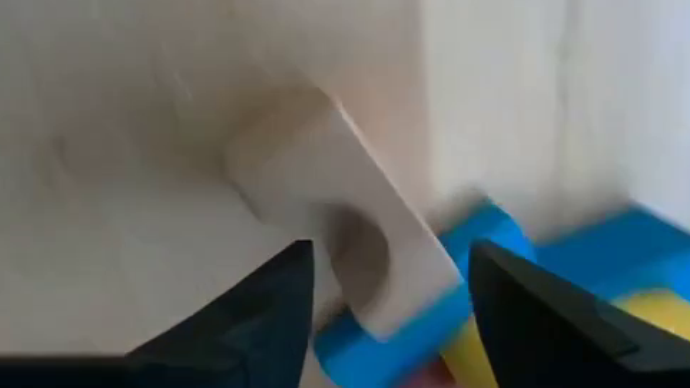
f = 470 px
Looking at this photo, what's the depth of pixel <364, 244> in meters?
0.128m
Along the viewing direction, how far away is pixel <417, 335> in meters?
0.157m
i need the depth for pixel <57, 39>
In meters, please.
0.108m
